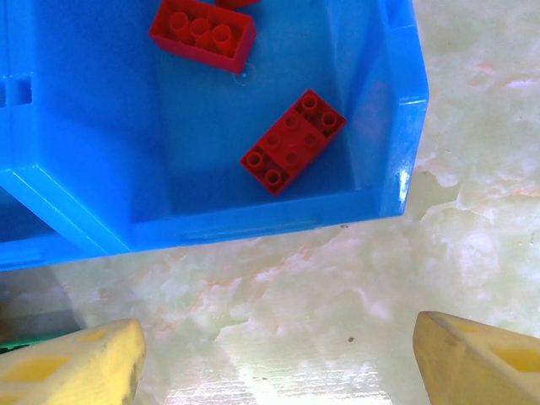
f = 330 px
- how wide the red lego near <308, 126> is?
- That'd be about 1.3 inches.
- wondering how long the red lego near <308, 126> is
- 2.5 inches end to end.
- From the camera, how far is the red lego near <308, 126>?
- Close to 7.9 inches.
